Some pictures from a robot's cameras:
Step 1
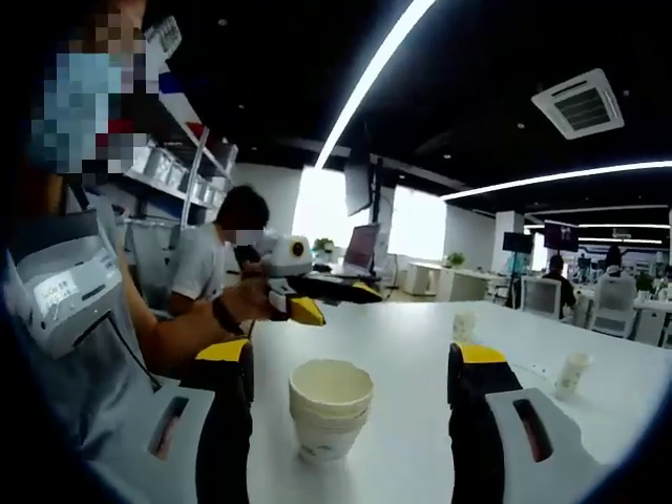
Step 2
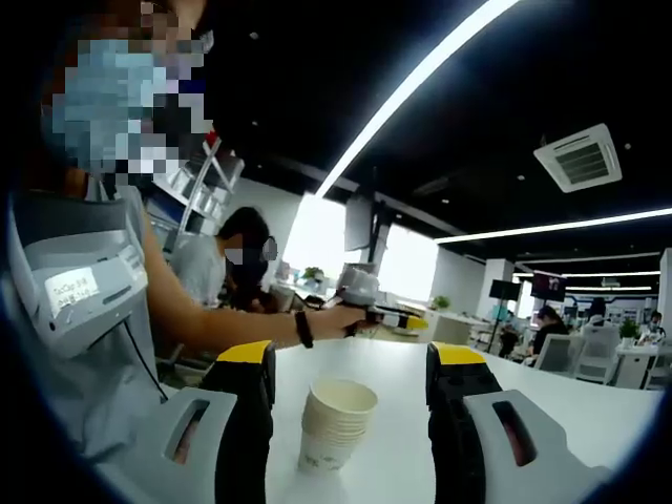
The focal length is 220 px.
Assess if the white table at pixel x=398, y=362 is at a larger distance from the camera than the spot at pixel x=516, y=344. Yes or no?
No
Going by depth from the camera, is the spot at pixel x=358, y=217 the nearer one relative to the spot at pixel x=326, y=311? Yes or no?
No
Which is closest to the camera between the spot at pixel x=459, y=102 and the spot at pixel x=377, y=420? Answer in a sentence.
It looks like the spot at pixel x=377, y=420 is nearer.
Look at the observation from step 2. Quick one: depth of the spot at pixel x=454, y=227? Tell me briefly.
Around 477.5 centimetres.
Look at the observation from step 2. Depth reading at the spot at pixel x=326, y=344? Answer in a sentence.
It's 73.6 centimetres away.
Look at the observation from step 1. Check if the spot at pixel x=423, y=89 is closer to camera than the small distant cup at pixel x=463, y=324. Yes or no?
No
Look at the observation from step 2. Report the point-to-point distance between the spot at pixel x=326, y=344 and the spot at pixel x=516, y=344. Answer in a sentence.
That's roughly 552.8 centimetres.
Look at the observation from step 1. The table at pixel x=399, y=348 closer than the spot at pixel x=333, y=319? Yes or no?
Yes
